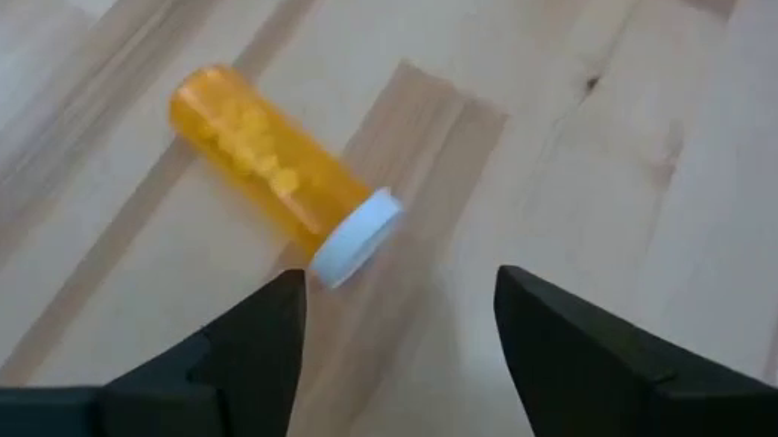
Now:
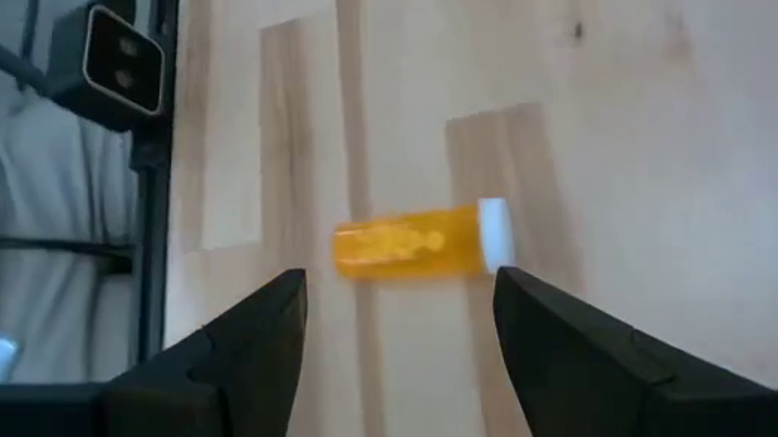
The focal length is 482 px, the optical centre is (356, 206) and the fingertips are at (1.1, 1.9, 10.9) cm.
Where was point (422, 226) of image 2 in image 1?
[288, 153]
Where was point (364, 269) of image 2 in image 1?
[197, 131]
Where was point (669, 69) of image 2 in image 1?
[639, 183]
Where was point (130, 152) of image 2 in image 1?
out of view
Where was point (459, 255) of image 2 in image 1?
[301, 218]
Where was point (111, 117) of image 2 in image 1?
out of view
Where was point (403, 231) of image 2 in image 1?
[265, 143]
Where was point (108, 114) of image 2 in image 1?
out of view
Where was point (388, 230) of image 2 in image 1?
[256, 122]
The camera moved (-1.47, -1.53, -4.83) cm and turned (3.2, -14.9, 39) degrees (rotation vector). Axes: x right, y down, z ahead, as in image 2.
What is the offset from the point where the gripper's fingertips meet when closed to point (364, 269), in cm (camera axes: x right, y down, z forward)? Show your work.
Match in image 1: (197, 131)
Lens distortion: small
Without the rotation = (197, 131) rotated by (-3.2, 14.9, -39) degrees = (317, 230)
Parallax in x = 317 − 364 = -47 px
Pixels from centre = 317 − 356 = -39 px
Depth = (focal length × move right − pixels from centre × move ahead) / parallax = (482 × (-1.47) − (-39) × (-4.83)) / (-47) = (-708.54 − 188.37) / (-47) = -896.91 / (-47) = 19.1 cm
Right of the camera = (x − centre x) × depth / focal length = (364 − 356) × 19.1 / 482 = 0.3 cm
Down from the camera = (y − centre y) × depth / focal length = (269 − 206) × 19.1 / 482 = 2.5 cm
Offset = (right, down, depth) − fingertips = (0.3, 2.5, 19.1) − (1.1, 1.9, 10.9) = (-0.8, 0.6, 8.2) cm
Would the fingertips close on that exact spot? no
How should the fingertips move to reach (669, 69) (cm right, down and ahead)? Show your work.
Match in image 1: (639, 183)
Lens distortion: small
Without the rotation = (639, 183) rotated by (-3.2, 14.9, -39) degrees = (736, -45)
Parallax in y = -45 − 69 = -114 px
Pixels from centre = -45 − 206 = -251 px
Depth = (focal length × move down − pixels from centre × move ahead) / parallax = (482 × (-1.53) − (-251) × (-4.83)) / (-114) = (-737.46 − 1212.33) / (-114) = -1949.79 / (-114) = 17.1 cm
Right of the camera ≈ 11.3 cm
Down from the camera ≈ -4.9 cm
Offset = (right, down, depth) − fingertips = (11.3, -4.9, 17.1) − (1.1, 1.9, 10.9) = (10.2, -6.8, 6.2) cm
Would the fingertips close on that exact spot? no
